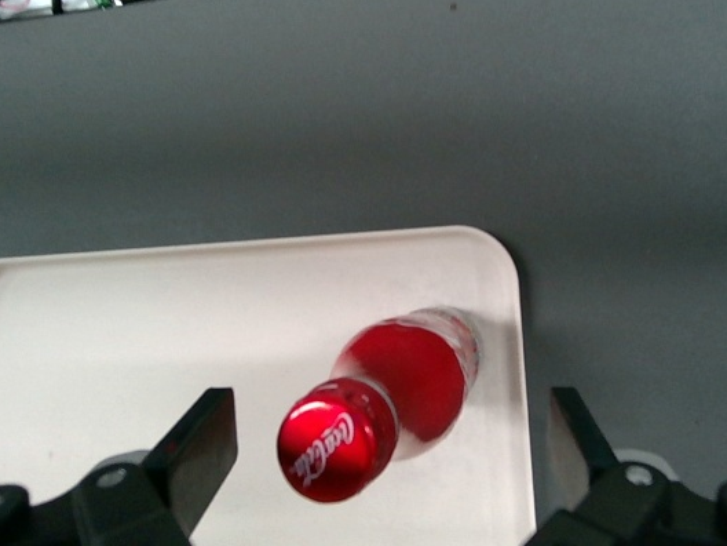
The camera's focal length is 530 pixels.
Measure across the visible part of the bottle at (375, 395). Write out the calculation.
Actual size ~ 4.3 cm
Opposite edges: (346, 347), (412, 455)
Size in the image = sqrt((412 - 346)**2 + (455 - 347)**2) = 127 px
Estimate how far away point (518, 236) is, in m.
0.312
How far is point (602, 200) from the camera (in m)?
0.307
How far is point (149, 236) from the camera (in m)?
0.351
